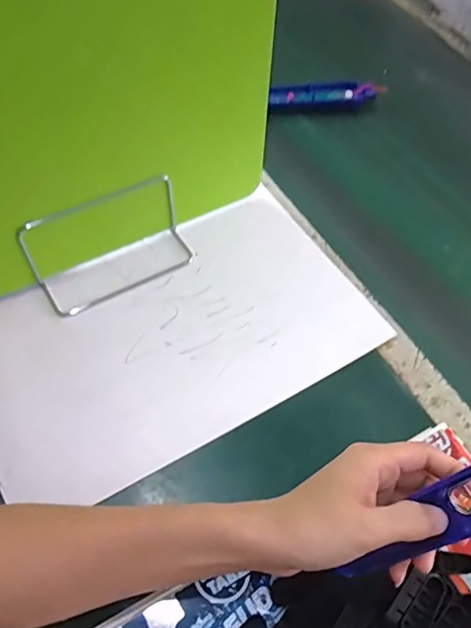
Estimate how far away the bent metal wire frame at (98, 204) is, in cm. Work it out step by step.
Endpoints: (31, 274), (177, 222)
True span: about 14.6 cm
Span in pixels = sqrt((177 - 31)^2 + (274 - 222)^2) = 155 px
Focal length: about 510 px
Depth = focal length * true span / span in pixels = 510 * 14.6 / 155 = 48.0 cm
